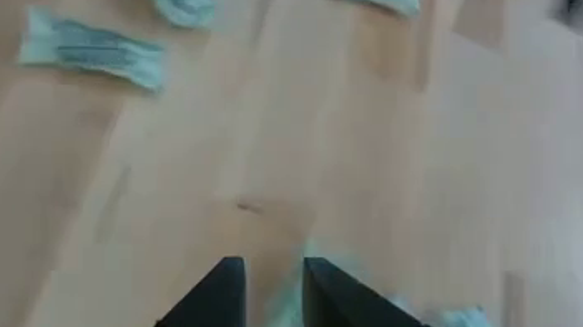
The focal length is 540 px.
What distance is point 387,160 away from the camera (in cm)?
25.0

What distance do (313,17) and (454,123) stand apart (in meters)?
0.09

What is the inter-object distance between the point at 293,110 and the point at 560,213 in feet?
0.45

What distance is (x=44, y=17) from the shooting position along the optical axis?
8.71 inches

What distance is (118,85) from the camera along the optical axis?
0.22 metres

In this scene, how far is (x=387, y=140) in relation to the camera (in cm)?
25.5

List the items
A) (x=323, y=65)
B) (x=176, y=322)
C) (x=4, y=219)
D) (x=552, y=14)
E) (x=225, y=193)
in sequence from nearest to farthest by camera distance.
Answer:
(x=176, y=322)
(x=4, y=219)
(x=225, y=193)
(x=323, y=65)
(x=552, y=14)

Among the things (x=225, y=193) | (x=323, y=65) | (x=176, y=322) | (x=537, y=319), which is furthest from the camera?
(x=323, y=65)

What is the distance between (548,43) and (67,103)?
0.27 m

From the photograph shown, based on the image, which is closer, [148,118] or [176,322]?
[176,322]

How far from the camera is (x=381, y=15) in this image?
294 mm

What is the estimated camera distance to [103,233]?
191mm

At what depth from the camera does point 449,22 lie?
1.015ft

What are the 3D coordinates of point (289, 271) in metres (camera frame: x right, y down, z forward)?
(-0.001, 0.042, 0.209)

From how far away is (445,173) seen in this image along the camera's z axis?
25.8 cm

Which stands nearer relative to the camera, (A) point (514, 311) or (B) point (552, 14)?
(A) point (514, 311)

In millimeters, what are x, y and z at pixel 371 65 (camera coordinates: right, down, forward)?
(38, -48, 275)

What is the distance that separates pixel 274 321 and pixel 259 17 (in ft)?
0.48

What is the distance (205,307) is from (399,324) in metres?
0.03

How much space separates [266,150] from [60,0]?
112mm

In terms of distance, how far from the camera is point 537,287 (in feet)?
0.80

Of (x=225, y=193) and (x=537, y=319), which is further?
(x=537, y=319)

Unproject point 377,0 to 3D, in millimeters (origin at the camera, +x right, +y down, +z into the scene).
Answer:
(44, -85, 296)
